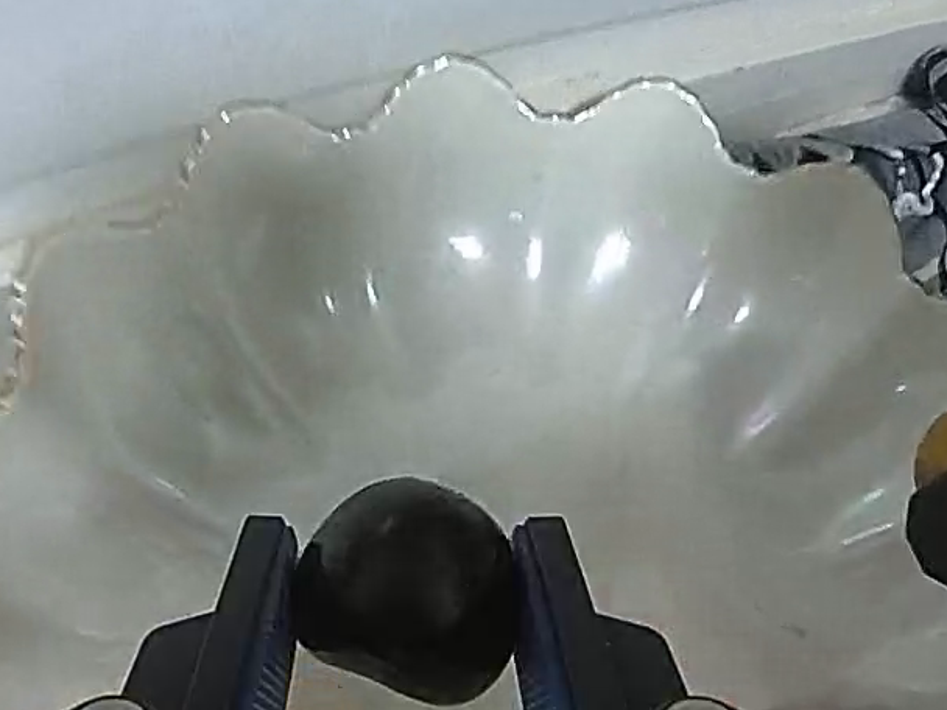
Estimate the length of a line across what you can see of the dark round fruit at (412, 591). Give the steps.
Physical span ≈ 2.5 cm
Endpoints: (375, 681), (454, 491)
Span in pixels = √((454 - 375)² + (681 - 491)²) = 206 px
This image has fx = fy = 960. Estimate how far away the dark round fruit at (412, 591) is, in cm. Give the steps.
Distance = focal length × physical span / span in pixels = 960 × 2.5 / 206 = 11.7 cm
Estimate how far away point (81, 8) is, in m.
0.212
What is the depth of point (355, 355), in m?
0.265
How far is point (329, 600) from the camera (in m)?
0.109
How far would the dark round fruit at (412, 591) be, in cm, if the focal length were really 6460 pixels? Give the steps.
Distance = focal length × physical span / span in pixels = 6460 × 2.5 / 206 = 78.4 cm
